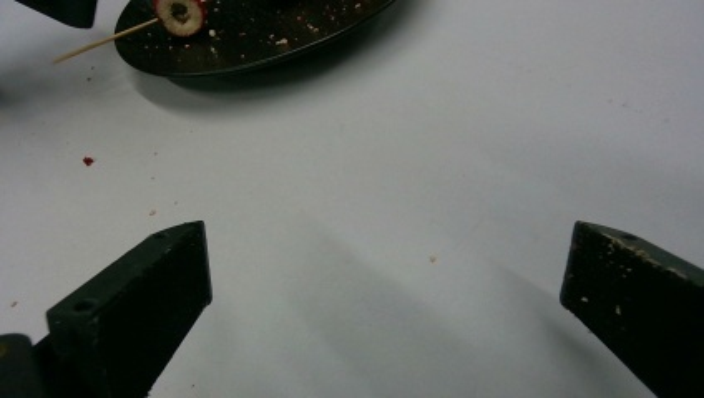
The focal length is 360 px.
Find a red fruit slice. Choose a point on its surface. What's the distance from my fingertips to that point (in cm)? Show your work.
Where the fingertips would meet: pixel (379, 226), depth ≈ 11.2 cm
Red fruit slice: pixel (176, 20), depth ≈ 21.8 cm
Forward = object depth - fingertip depth = 21.8 - 11.2 = 10.6 cm
Right of the fingertips ≈ -11.5 cm
Down from the fingertips ≈ -11.8 cm
Total distance = √(forward² + right² + down²) = √(10.6² + (-11.5)² + (-11.8)²) = 19.6 cm
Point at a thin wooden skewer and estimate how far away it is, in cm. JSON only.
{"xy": [133, 29], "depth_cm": 23.2}
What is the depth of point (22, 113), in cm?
24.0
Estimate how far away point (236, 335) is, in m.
0.121
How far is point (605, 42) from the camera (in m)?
0.169
